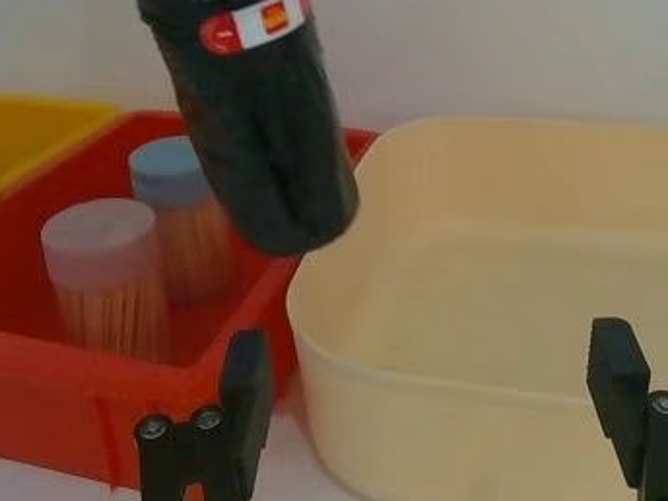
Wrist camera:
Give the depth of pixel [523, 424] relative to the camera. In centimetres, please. Approx. 26.2 cm
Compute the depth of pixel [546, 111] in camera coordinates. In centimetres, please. Approx. 48.4 cm
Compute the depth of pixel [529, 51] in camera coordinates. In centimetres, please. Approx. 46.8 cm
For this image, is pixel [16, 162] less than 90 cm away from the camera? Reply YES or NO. YES
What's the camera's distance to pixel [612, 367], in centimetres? Approx. 15.5 cm
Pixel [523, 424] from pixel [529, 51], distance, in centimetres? Approx. 28.4 cm
